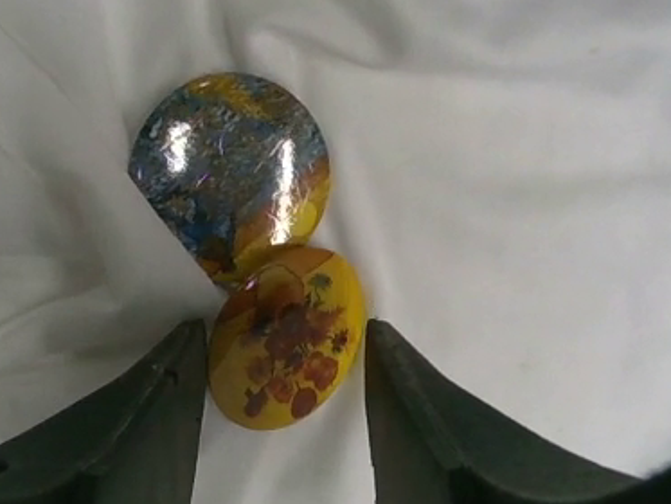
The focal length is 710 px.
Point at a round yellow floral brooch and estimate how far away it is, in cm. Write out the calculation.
Location: (286, 341)
Edges: (227, 418), (346, 262)
Size in pixels = sqrt((346 - 227)**2 + (418 - 262)**2) = 196 px
True size ~ 4.3 cm
Depth = focal length * true size / size in pixels = 710 * 4.3 / 196 = 15.6 cm
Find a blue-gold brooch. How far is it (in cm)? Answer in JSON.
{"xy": [231, 166], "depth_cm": 14.5}
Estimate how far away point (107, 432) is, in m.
0.086
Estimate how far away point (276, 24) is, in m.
0.151
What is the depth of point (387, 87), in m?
0.159
